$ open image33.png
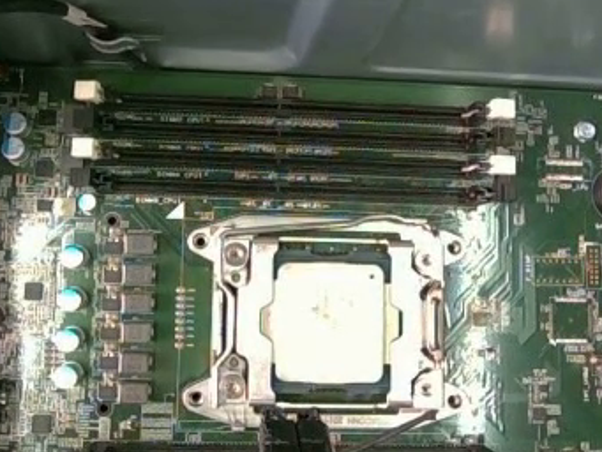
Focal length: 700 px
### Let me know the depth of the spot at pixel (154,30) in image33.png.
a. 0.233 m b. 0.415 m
a. 0.233 m

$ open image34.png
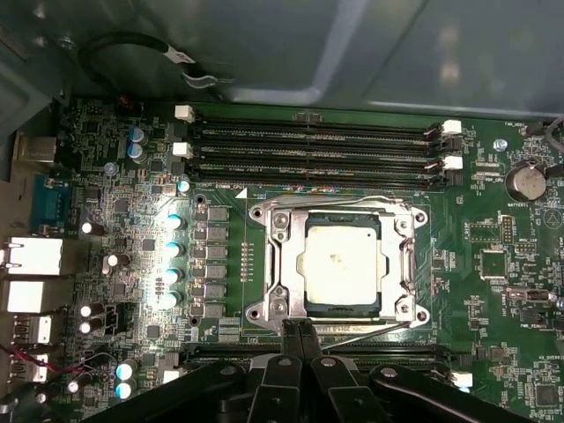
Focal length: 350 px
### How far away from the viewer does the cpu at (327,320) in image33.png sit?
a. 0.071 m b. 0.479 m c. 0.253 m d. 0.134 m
c. 0.253 m

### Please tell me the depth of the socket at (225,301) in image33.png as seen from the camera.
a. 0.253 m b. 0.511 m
a. 0.253 m

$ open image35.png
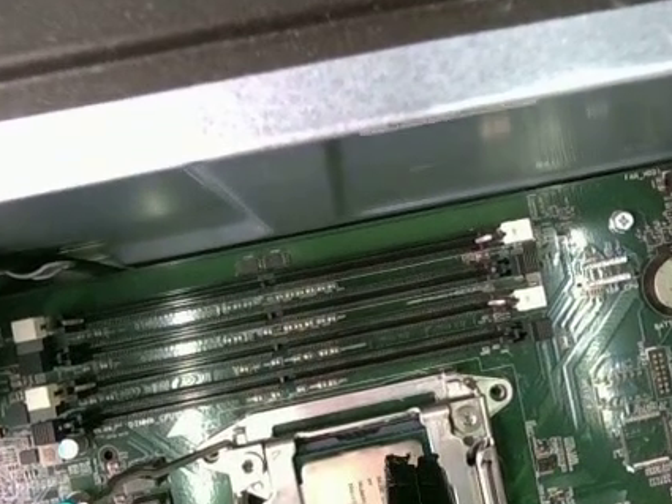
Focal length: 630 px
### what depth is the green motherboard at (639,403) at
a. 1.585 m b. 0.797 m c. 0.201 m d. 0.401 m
c. 0.201 m

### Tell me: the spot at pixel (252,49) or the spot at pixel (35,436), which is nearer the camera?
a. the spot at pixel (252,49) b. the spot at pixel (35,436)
a. the spot at pixel (252,49)

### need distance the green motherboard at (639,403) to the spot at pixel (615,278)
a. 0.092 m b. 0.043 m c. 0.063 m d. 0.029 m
b. 0.043 m

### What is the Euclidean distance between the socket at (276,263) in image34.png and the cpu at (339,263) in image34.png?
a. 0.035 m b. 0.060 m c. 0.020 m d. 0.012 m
a. 0.035 m

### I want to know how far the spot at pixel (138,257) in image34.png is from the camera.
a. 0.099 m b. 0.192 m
b. 0.192 m

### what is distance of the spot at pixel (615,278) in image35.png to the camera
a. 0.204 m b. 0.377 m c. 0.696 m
a. 0.204 m

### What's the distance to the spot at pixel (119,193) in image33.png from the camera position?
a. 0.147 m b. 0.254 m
b. 0.254 m

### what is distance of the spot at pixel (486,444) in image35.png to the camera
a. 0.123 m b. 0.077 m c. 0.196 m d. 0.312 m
c. 0.196 m

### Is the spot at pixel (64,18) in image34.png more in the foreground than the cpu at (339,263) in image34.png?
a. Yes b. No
a. Yes

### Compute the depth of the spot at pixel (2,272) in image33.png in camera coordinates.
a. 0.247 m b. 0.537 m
a. 0.247 m

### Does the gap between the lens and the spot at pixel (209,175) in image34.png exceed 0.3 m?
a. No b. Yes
a. No

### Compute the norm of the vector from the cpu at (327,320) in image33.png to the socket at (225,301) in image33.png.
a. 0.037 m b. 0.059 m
a. 0.037 m

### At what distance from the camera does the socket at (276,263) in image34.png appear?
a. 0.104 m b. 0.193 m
b. 0.193 m

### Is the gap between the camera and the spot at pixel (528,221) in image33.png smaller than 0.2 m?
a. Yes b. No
b. No

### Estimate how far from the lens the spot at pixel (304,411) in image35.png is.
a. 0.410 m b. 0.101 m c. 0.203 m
c. 0.203 m

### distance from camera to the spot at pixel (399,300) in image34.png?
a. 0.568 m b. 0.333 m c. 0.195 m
c. 0.195 m

